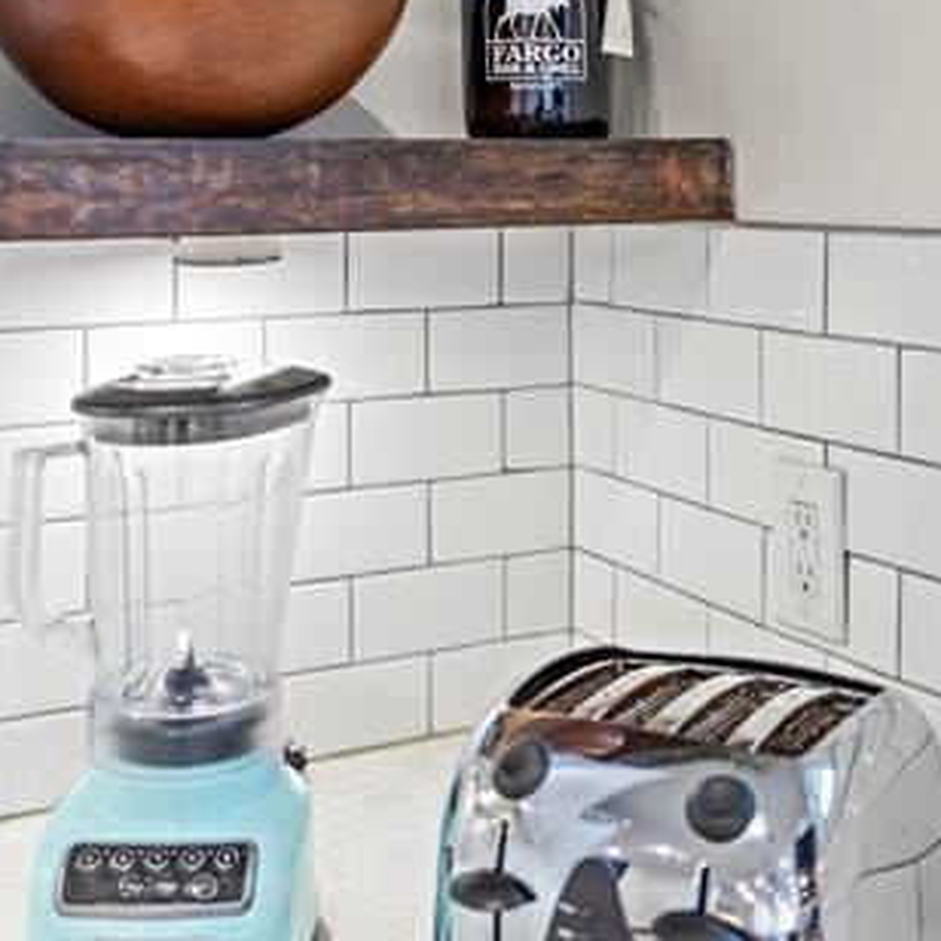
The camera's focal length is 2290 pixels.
Q1. Give me the direct distance from the blender lid at <203, 398> to the light blue blender at <175, 695>.
A1. I'd say 0.20 metres.

Q2. The blender lid or point <548, 814>, which one's closer?
A2. Point <548, 814> is in front.

Q3. For this image, is the wooden bowl less than 0.6 metres away from the camera?
A3. No.

